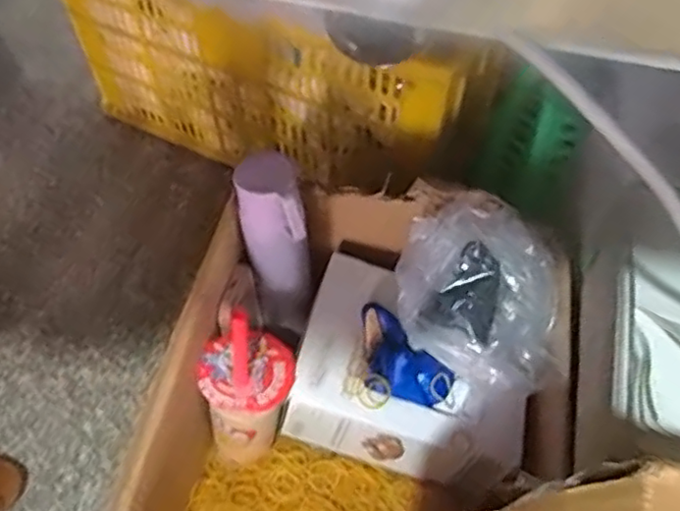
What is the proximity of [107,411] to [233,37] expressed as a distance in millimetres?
472

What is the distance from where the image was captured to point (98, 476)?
27.77 inches

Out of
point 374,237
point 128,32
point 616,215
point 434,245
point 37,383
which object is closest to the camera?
point 616,215

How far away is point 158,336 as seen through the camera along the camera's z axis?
807 mm

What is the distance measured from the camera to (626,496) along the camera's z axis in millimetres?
251

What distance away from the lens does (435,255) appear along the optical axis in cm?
61.2

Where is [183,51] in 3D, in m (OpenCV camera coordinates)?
(-0.205, -0.268, 0.844)

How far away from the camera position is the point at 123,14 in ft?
2.752

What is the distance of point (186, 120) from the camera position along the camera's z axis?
0.964 metres

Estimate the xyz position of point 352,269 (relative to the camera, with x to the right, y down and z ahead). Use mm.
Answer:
(13, 15, 675)

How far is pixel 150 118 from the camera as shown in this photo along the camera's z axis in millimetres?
1002

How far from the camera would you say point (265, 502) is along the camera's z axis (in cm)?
60.5

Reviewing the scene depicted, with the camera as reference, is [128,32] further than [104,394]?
Yes

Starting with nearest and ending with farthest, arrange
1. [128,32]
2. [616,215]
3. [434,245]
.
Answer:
[616,215], [434,245], [128,32]

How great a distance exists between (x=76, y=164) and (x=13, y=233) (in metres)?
0.144

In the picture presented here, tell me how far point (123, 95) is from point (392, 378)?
2.185 feet

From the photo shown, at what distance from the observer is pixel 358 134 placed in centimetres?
81.4

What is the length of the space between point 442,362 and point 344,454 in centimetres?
13.7

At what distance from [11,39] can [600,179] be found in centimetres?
112.9

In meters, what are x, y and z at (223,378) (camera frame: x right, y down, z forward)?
(-0.106, 0.112, 0.577)

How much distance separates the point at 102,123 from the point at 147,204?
19.1cm

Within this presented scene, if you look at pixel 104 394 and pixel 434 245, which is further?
pixel 104 394
